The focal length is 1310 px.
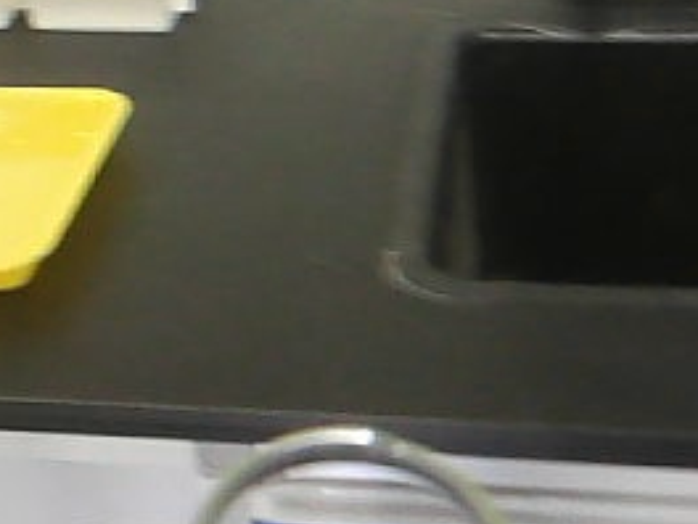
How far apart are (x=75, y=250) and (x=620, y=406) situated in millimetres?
386

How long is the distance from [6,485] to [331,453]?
1.294 meters

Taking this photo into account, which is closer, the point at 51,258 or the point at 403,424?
the point at 403,424

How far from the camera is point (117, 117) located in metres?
0.995

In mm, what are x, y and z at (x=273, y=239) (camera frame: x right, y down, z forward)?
(-51, -15, 878)

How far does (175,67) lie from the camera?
113.7 cm

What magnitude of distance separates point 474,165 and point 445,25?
0.135 meters

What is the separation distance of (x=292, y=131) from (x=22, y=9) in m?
0.358

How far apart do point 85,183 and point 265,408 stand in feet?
0.906

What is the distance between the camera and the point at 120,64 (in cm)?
114.4

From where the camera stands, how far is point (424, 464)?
0.359ft

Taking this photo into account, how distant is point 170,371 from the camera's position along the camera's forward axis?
75.8 centimetres

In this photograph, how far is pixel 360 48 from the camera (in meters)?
1.146

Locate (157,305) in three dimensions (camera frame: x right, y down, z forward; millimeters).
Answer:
(-120, 27, 819)

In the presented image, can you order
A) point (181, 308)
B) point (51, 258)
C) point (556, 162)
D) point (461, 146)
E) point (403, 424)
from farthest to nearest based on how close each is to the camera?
point (556, 162) > point (461, 146) > point (51, 258) > point (181, 308) > point (403, 424)

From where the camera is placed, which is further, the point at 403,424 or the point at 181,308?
the point at 181,308

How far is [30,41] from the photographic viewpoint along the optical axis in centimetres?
120.0

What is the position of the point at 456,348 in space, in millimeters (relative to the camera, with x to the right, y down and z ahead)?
(63, 50, 761)

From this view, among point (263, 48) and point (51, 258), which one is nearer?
point (51, 258)

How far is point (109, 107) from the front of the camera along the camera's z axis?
101.7 cm

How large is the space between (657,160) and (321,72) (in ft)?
1.019

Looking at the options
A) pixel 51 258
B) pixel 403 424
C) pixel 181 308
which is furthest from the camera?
pixel 51 258

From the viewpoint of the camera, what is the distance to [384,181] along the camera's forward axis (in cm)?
94.0
